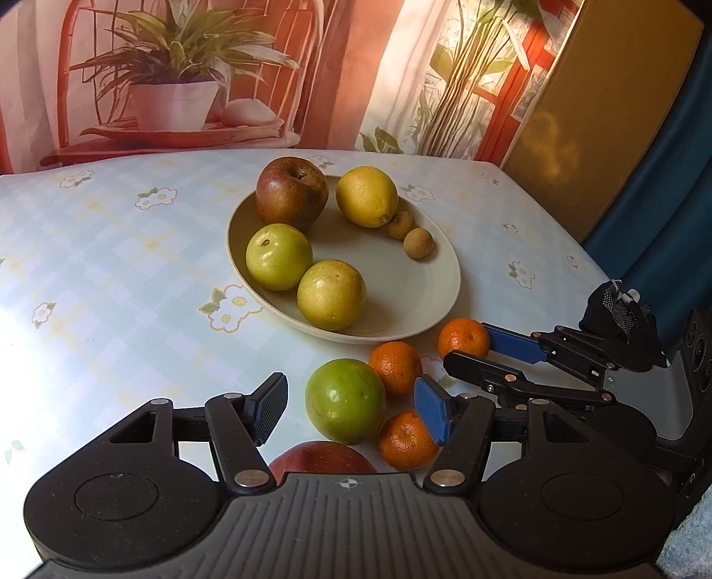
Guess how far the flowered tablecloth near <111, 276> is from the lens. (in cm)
21.4 cm.

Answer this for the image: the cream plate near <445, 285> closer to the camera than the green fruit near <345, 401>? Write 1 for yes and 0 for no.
0

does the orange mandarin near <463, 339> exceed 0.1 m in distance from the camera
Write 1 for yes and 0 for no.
1

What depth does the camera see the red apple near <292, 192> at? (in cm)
24.3 cm.

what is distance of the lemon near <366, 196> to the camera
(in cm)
28.0 cm.

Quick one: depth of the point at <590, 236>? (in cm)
71.5 cm.

